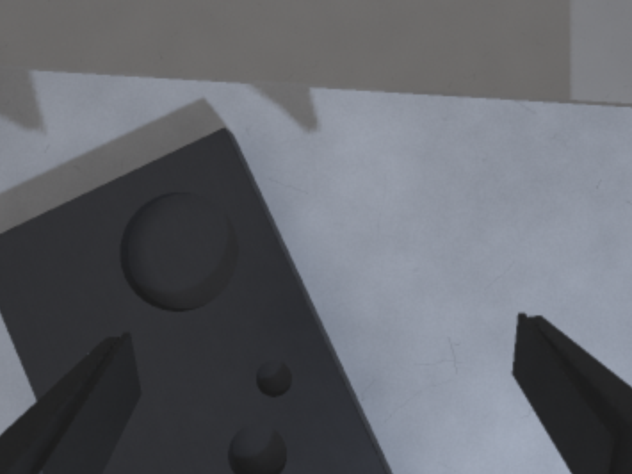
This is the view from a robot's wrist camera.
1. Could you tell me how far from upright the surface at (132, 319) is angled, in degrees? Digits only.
90
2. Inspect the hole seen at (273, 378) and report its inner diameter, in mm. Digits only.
11
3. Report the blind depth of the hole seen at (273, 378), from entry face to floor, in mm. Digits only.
5
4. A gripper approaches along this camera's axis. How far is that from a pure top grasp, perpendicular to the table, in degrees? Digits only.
3
